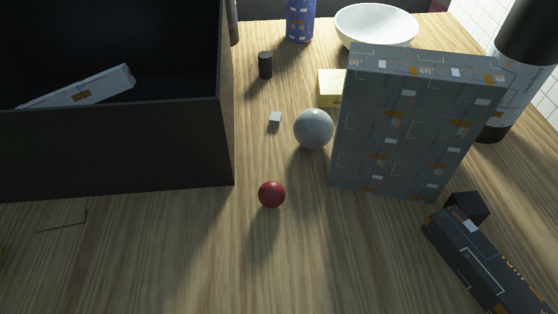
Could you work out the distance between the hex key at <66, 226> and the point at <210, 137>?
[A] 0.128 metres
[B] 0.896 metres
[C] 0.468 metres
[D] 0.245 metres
D

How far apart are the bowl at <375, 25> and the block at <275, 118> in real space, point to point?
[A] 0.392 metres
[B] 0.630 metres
A

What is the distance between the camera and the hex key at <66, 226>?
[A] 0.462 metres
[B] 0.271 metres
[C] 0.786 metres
A

